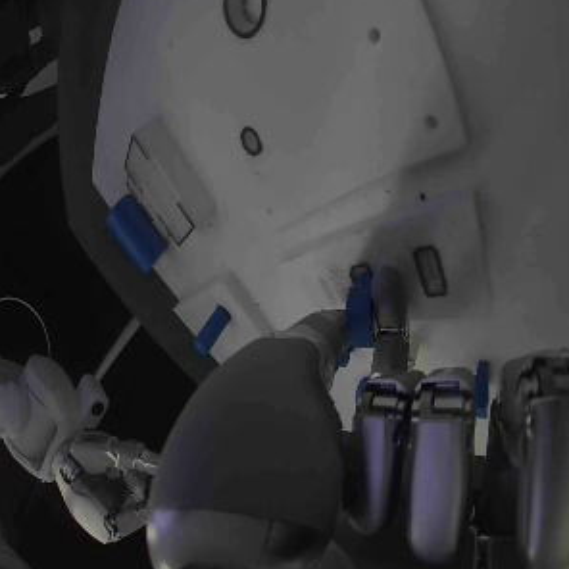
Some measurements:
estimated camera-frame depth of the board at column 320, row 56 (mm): 89
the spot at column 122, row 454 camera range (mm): 382
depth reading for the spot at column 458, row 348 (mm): 132
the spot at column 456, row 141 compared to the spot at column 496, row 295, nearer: spot at column 456, row 141
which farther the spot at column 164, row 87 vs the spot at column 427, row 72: spot at column 164, row 87
